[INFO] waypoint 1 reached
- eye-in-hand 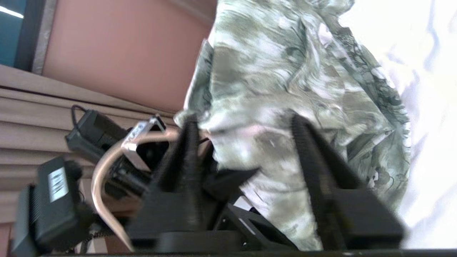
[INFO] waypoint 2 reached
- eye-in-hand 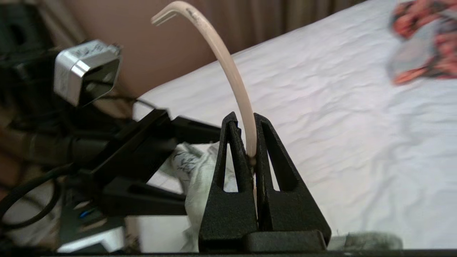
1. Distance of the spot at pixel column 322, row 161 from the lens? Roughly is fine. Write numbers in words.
fifty-five centimetres
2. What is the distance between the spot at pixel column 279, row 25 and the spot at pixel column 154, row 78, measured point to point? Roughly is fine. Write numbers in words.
ninety-seven centimetres
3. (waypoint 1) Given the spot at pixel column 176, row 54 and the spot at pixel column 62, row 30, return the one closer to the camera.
the spot at pixel column 62, row 30
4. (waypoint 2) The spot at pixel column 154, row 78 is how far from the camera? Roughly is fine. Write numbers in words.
one hundred sixty-five centimetres
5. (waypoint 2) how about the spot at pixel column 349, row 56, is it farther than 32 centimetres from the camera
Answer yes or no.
yes
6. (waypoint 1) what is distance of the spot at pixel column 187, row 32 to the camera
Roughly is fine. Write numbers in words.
one hundred fifty-seven centimetres
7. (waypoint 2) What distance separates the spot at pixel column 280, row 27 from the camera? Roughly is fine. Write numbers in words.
one hundred sixty-four centimetres
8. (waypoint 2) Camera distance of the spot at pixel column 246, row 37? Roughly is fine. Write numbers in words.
one hundred sixty-three centimetres
